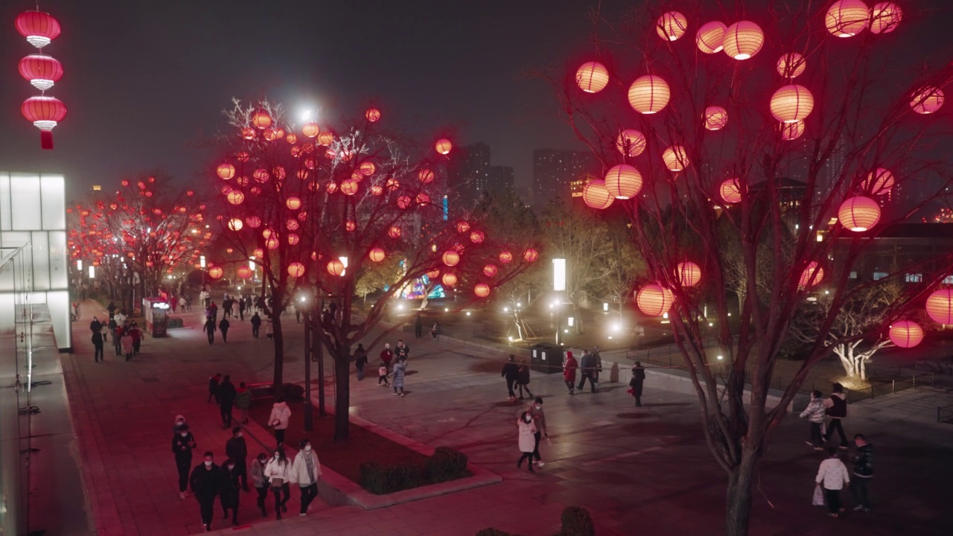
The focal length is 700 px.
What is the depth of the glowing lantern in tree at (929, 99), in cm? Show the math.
Edges: (910, 101), (944, 101)
True size ≈ 32.4 cm
Apparent size = 944 - 910 = 34 px
Distance = focal length * true size / apparent size = 700 * 32.4 / 34 = 667.1 cm
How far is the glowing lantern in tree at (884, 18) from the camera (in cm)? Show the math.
Edges: (870, 18), (902, 18)
True size ≈ 29.4 cm
Apparent size = 902 - 870 = 32 px
Distance = focal length * true size / apparent size = 700 * 29.4 / 32 = 643.1 cm
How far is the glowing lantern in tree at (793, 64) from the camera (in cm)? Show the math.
Edges: (776, 65), (806, 65)
True size ≈ 29.2 cm
Apparent size = 806 - 776 = 30 px
Distance = focal length * true size / apparent size = 700 * 29.2 / 30 = 681.3 cm
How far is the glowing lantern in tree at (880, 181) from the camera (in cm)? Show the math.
Edges: (861, 182), (895, 182)
True size ≈ 34.7 cm
Apparent size = 895 - 861 = 34 px
Distance = focal length * true size / apparent size = 700 * 34.7 / 34 = 714.4 cm
